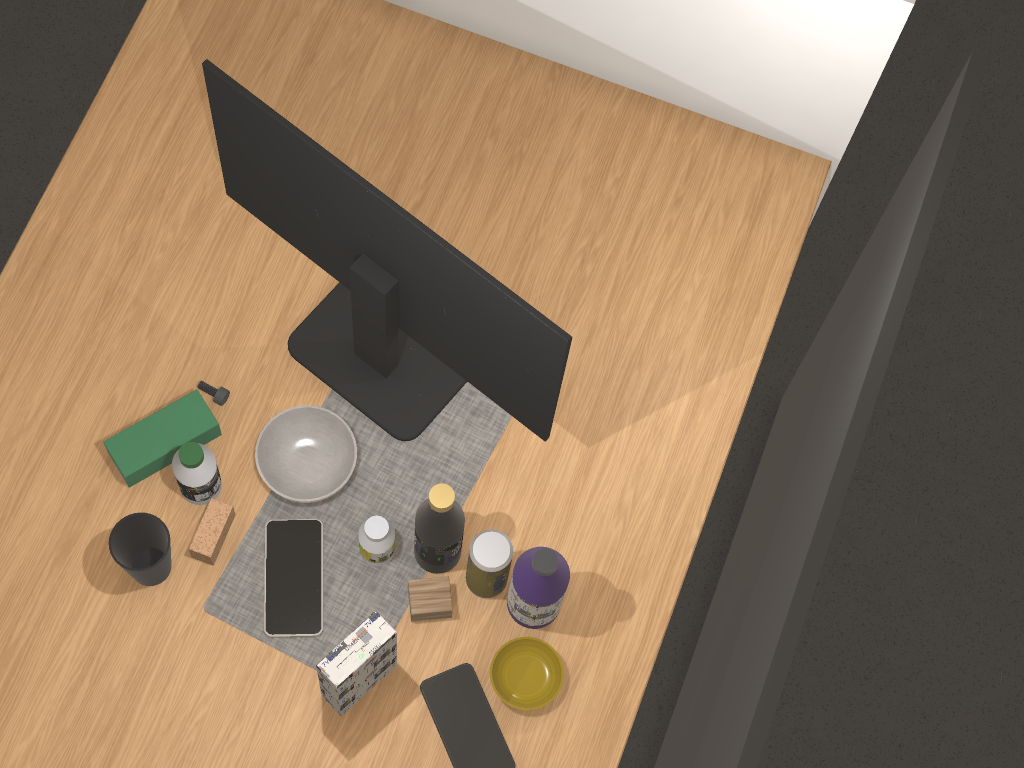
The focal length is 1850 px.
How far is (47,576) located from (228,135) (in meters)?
0.601

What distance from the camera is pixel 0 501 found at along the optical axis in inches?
92.55

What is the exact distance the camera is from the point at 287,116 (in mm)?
2573

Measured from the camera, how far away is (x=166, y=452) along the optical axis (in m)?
2.342

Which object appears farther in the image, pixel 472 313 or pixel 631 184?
pixel 631 184

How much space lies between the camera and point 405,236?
2065mm

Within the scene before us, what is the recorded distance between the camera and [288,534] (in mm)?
2348

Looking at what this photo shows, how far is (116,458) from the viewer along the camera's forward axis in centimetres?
233.5

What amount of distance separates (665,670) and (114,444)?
1.246 metres

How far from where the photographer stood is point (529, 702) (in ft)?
7.510

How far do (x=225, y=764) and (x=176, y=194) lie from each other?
2.548 feet

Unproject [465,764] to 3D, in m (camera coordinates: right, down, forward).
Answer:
(-0.057, 0.464, 2.258)

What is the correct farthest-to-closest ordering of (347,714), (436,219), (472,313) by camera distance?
(436,219)
(347,714)
(472,313)

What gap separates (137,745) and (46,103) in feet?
5.532

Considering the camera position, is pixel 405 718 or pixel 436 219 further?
pixel 436 219

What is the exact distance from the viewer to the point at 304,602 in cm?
231.7

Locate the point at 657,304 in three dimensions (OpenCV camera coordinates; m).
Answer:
(0.197, -0.107, 2.503)

